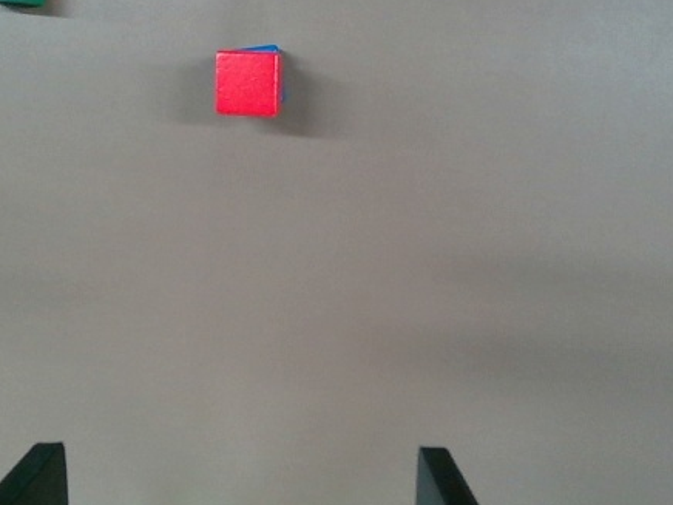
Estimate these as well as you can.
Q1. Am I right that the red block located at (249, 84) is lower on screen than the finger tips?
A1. no

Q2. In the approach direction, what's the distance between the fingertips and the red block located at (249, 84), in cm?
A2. 33.0cm

